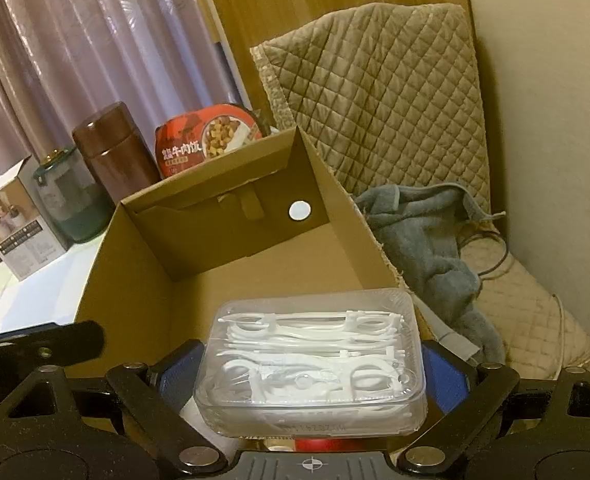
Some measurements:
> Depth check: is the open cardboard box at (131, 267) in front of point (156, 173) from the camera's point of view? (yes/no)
yes
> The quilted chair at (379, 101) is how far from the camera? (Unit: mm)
Maybe 658 mm.
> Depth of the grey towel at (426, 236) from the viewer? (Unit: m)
Roughly 0.733 m.
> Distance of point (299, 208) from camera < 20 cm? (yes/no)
no
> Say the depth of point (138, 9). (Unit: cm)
It's roughly 113.8 cm from the lens.
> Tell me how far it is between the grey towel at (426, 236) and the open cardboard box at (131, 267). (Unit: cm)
Approximately 56.0 cm.
